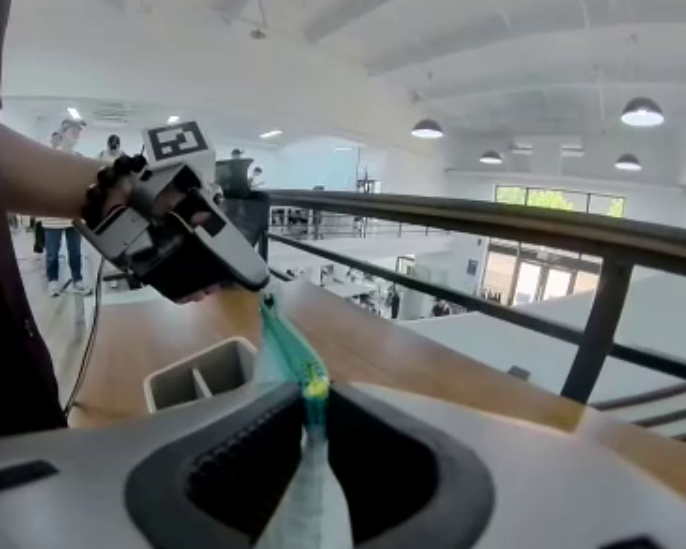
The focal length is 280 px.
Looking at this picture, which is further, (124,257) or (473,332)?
(473,332)

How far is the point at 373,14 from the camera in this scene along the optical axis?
2.996 metres

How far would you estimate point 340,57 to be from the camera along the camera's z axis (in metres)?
4.226

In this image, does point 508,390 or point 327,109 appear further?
point 327,109

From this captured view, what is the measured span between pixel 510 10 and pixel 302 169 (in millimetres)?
4678

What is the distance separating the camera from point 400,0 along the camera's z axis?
2667mm

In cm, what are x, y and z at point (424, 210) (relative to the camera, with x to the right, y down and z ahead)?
(20.9, -15.9, 69.6)

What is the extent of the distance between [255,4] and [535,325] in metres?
4.694

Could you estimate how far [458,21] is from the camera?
2965 millimetres

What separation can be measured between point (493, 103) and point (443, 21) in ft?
7.828

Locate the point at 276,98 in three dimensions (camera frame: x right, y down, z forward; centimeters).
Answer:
(-108.3, -294.8, 407.8)

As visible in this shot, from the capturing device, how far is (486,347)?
2152 mm

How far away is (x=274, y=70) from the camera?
3824mm

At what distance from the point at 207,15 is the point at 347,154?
3.756 meters

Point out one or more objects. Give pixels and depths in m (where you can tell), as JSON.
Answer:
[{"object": "pouch", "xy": [308, 518]}, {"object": "tray", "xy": [195, 371], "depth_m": 0.302}]

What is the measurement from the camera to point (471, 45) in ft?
10.654

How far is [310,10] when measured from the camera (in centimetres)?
298.7

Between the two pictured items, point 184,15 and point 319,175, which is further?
point 319,175
